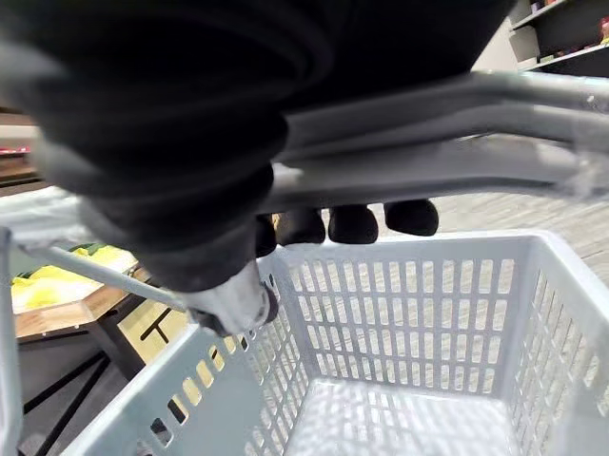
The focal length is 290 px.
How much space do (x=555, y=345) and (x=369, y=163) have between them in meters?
0.209

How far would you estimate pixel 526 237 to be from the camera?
22.7 cm

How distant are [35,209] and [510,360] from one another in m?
0.354

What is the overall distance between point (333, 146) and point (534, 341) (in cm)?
24.8

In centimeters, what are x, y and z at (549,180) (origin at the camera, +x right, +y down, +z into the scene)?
(5.8, -1.4, 6.5)

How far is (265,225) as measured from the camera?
0.108m

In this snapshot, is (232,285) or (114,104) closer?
(114,104)

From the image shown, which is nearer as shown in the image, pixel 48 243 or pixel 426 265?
pixel 48 243

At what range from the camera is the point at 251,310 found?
0.082 meters

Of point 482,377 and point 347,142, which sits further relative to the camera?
point 482,377

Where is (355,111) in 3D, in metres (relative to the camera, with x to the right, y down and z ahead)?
(0.013, -0.029, 0.066)

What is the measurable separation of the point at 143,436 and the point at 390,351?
0.808 feet

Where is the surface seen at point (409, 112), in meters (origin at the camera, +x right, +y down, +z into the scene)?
(0.025, -0.029, 0.065)

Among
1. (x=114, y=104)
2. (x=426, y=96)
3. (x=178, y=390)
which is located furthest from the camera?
(x=178, y=390)

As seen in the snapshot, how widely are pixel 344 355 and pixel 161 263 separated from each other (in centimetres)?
32.1

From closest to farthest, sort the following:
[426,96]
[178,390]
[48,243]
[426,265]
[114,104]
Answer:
[114,104] → [426,96] → [48,243] → [178,390] → [426,265]

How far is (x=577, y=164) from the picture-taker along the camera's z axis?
63 millimetres

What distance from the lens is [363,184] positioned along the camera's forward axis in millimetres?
73

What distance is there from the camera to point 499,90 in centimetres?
6.2

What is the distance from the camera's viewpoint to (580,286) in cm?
15.8

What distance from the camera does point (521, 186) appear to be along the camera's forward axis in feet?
0.224

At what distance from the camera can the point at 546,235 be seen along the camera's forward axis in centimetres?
21.3

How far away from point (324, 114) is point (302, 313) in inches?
11.59
